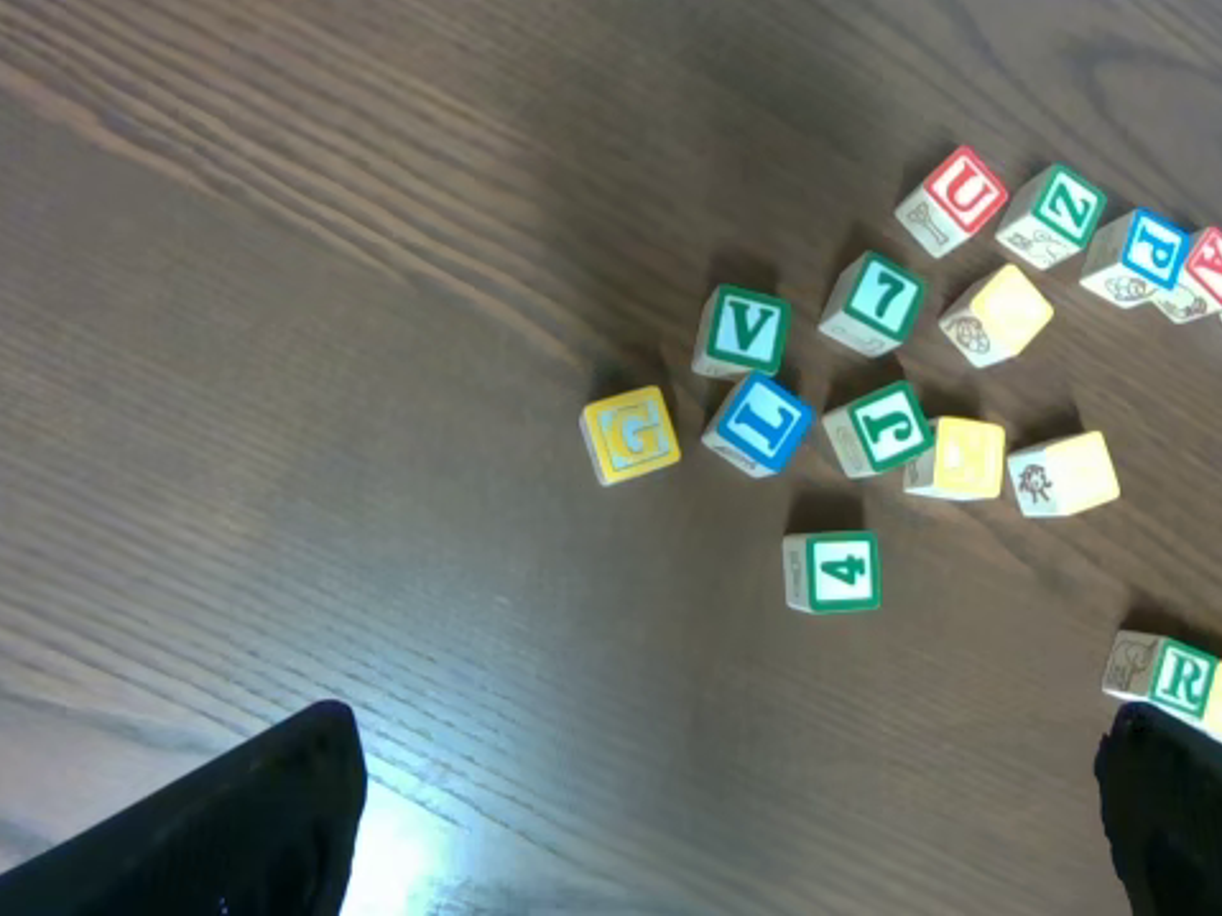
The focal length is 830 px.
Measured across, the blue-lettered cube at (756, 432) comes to 3.4 cm.
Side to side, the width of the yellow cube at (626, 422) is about 3.2 cm.
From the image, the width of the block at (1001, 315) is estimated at 4.0 cm.
